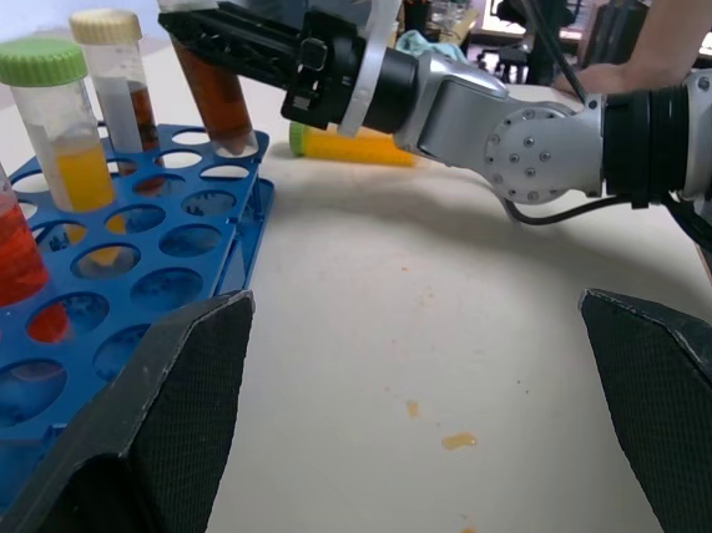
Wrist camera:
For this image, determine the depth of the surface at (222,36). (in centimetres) 25.0cm
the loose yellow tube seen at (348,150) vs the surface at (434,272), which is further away the loose yellow tube seen at (348,150)
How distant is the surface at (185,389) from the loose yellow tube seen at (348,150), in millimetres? 341mm
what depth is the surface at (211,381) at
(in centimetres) 8.0cm
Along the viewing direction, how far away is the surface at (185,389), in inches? 2.8in
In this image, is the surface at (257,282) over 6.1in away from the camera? yes
